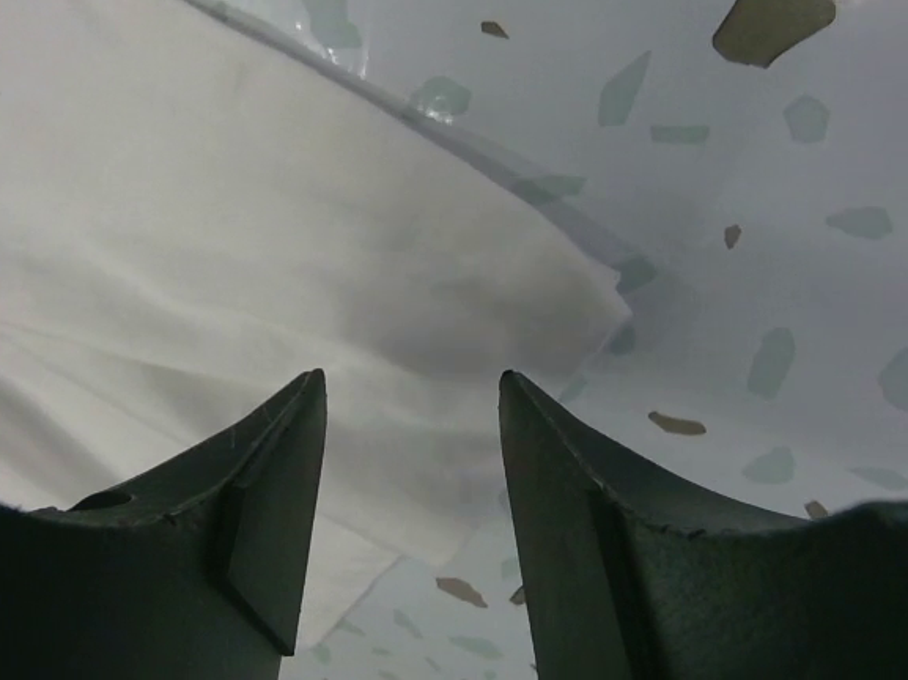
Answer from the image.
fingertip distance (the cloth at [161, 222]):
8.6 centimeters
